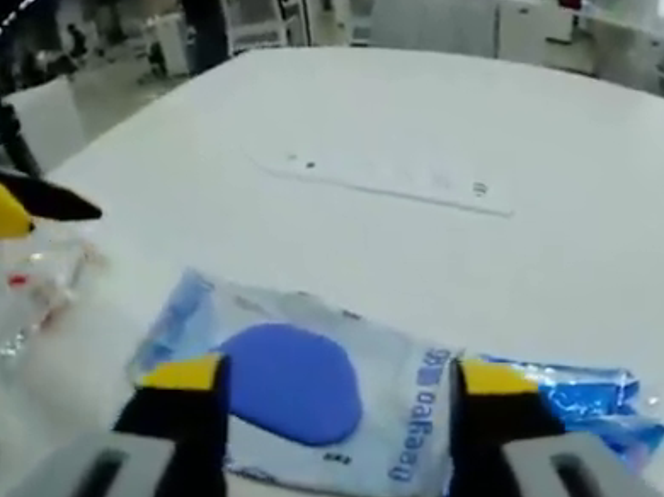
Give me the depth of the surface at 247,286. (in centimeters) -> About 26.8 cm.
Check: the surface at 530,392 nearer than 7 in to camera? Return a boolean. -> True
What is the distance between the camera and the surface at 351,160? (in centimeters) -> About 41.6 cm.
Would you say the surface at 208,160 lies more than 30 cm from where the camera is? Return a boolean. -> True
